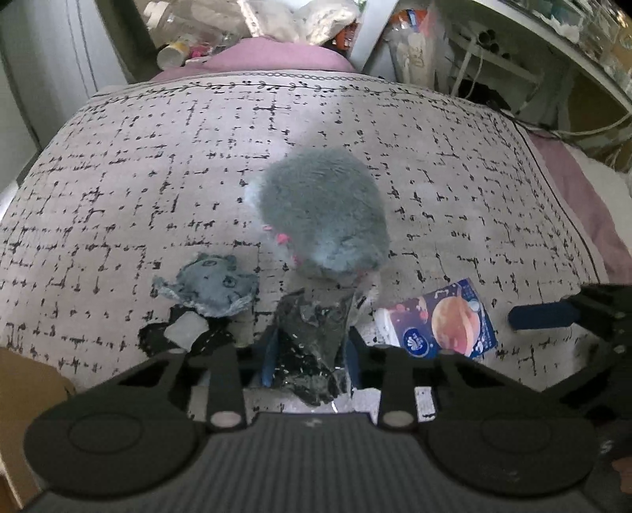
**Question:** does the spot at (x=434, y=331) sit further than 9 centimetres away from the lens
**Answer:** yes

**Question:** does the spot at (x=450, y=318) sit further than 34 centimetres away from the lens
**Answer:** no

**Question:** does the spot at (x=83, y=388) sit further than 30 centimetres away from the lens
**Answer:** no

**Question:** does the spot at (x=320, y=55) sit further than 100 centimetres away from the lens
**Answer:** no

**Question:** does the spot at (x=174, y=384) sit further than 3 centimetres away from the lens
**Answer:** yes

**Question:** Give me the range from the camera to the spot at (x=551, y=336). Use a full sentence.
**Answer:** The spot at (x=551, y=336) lies at roughly 18.7 centimetres from the camera.

